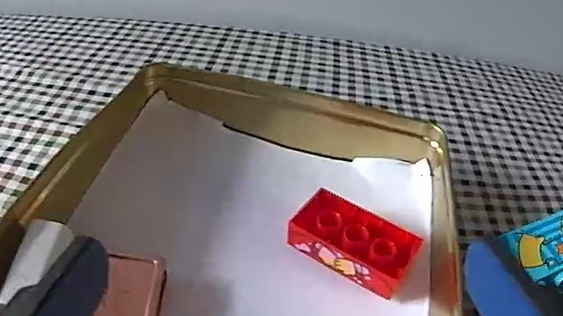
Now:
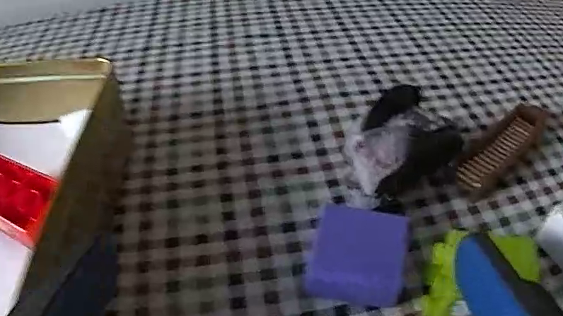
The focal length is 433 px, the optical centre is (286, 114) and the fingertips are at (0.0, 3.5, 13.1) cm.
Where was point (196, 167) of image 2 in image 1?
[479, 232]
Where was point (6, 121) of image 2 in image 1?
[285, 145]
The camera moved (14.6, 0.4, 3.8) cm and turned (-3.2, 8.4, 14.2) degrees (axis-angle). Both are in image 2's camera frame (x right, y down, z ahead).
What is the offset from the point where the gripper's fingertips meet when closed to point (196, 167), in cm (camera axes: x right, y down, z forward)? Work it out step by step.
In image 1: (479, 232)
Lens distortion: too large to triangulate
Estimated depth ≈ 22.8 cm
Right of the camera = (x - centre x) × depth / focal length = (196 - 286) × 22.8 / 433 = -4.7 cm
Down from the camera = (y - centre y) × depth / focal length = (167 - 114) × 22.8 / 433 = 2.8 cm
Offset = (right, down, depth) - fingertips = (-4.7, 2.8, 22.8) - (0.0, 3.5, 13.1) = (-4.7, -0.7, 9.7) cm
Between the fingers? no
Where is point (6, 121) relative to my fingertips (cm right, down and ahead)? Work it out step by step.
In image 1: (285, 145)
Lens distortion: too large to triangulate
Estimated depth ≈ 24.0 cm
Right of the camera ≈ -18.3 cm
Down from the camera ≈ 0.5 cm
Offset = (right, down, depth) - fingertips = (-18.3, 0.5, 24.0) - (0.0, 3.5, 13.1) = (-18.3, -3.0, 10.9) cm
Between the fingers? no
